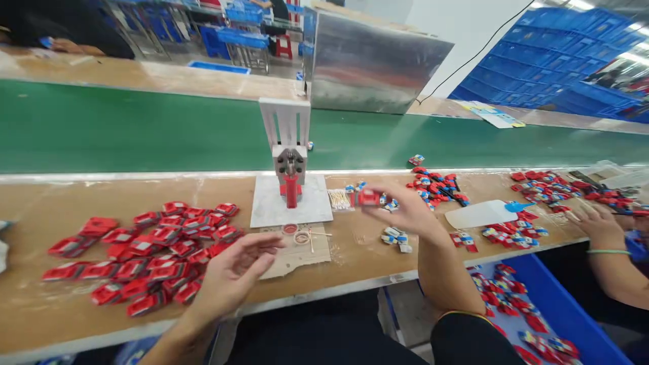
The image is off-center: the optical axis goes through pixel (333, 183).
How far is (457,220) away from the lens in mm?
488

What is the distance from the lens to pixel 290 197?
29.0 centimetres

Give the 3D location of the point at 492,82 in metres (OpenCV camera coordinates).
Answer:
(1.431, -1.206, 1.426)

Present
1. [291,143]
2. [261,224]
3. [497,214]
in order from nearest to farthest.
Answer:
[291,143], [261,224], [497,214]

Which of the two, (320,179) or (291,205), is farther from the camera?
(320,179)

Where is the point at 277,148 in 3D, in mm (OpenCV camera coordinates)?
(-103, -84, 289)

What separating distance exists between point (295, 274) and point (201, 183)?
1.281 feet

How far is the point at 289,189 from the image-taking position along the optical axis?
11.08 inches

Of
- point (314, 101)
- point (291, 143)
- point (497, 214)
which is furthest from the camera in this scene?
point (314, 101)

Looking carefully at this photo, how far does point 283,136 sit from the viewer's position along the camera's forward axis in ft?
0.91

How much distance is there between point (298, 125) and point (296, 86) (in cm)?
100.7

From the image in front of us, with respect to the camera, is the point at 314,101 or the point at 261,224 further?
the point at 314,101

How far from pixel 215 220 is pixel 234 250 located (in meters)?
0.20

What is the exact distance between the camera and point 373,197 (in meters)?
0.26

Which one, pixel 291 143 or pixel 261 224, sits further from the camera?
pixel 261 224

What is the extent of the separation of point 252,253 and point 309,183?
274 mm

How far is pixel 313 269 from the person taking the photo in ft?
1.14

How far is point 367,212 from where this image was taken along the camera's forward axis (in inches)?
10.23

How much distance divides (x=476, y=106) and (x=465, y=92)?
437 mm

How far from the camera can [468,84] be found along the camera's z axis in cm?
150.9

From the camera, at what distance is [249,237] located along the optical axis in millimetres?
211

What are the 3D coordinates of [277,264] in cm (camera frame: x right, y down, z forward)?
(-12.1, 23.0, 34.0)

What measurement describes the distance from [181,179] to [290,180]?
37.7cm
